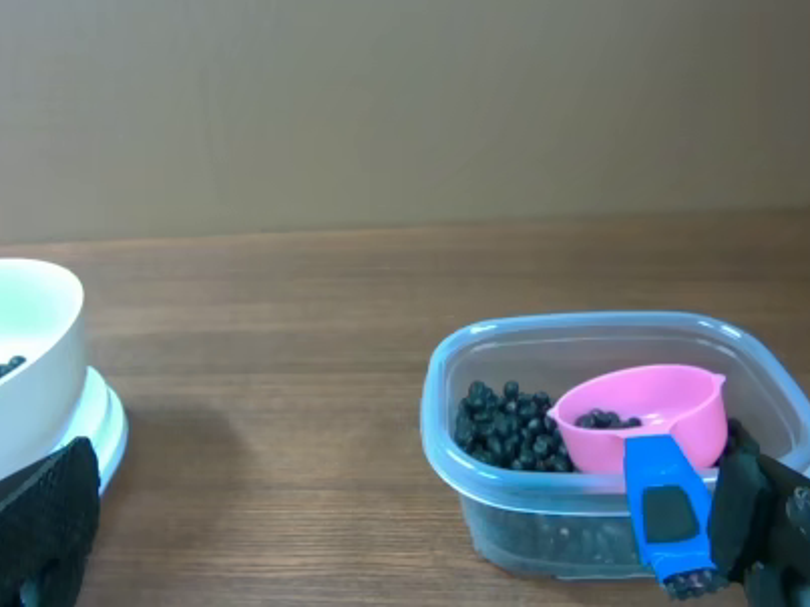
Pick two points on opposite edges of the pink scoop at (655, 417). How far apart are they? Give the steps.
Actual size ≈ 7.4 cm
Endpoints: (558, 422), (724, 414)
Size in pixels = √((724 − 558)² + (422 − 414)²) = 166 px
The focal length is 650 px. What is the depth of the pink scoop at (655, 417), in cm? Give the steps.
Depth = focal length × actual size / size in pixels = 650 × 7.4 / 166 = 29.0 cm
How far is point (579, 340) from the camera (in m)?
0.334
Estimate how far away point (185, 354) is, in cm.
46.0
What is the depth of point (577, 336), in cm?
33.4
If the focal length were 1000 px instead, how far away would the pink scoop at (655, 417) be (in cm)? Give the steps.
Depth = focal length × actual size / size in pixels = 1000 × 7.4 / 166 = 44.6 cm
